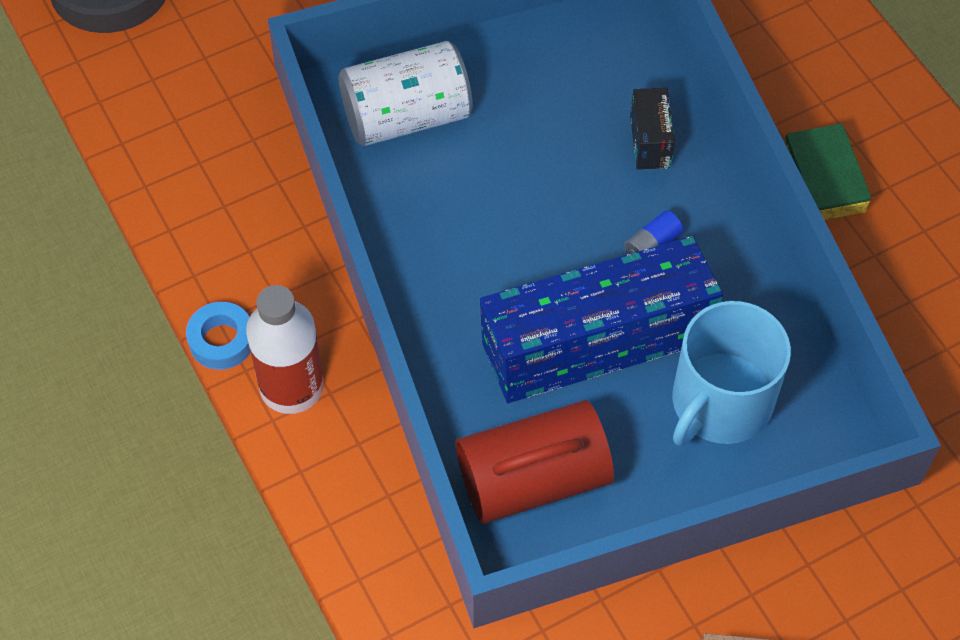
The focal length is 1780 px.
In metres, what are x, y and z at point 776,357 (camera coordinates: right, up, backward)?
(0.251, -0.032, -1.502)

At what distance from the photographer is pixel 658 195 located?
1.645 metres

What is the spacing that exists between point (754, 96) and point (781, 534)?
0.403 m

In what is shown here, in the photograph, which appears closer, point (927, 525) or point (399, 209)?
point (927, 525)

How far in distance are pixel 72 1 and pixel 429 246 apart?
17.10 inches

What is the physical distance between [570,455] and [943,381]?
356mm

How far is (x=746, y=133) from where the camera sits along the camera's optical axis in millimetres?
1638

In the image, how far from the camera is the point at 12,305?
2.371 metres

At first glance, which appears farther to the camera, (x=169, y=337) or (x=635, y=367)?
(x=169, y=337)

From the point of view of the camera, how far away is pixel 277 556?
7.202ft

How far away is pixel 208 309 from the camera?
1565 millimetres

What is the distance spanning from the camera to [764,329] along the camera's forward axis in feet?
4.910

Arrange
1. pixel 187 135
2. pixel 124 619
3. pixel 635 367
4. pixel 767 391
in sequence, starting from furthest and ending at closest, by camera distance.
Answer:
pixel 124 619, pixel 187 135, pixel 635 367, pixel 767 391

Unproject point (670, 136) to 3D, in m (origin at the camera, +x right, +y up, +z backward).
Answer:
(0.174, 0.168, -1.626)

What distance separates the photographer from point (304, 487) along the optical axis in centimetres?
150.2

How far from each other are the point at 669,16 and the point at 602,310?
0.393 m

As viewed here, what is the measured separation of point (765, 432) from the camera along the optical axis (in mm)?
1525
